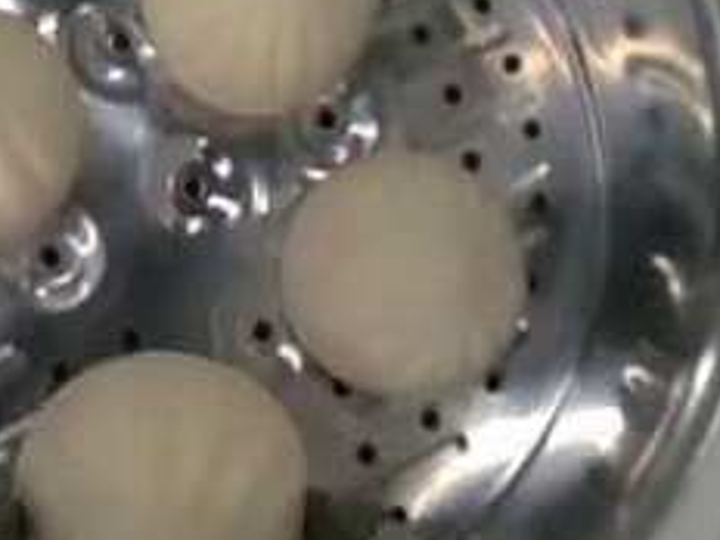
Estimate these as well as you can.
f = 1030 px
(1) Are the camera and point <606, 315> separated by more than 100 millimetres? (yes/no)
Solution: Yes
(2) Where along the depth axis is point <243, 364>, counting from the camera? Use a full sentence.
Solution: The picture puts point <243, 364> at a depth of 326 millimetres.
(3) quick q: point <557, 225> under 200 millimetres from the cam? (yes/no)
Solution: No
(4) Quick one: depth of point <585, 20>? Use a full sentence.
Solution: From the lens, point <585, 20> is about 351 millimetres away.
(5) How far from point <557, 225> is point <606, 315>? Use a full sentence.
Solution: A straight line from point <606, 315> to point <557, 225> would be 36 millimetres long.
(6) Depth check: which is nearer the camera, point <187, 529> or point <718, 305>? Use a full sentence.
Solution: Point <187, 529> and point <718, 305> differ in depth, and the closer of them is point <187, 529>.
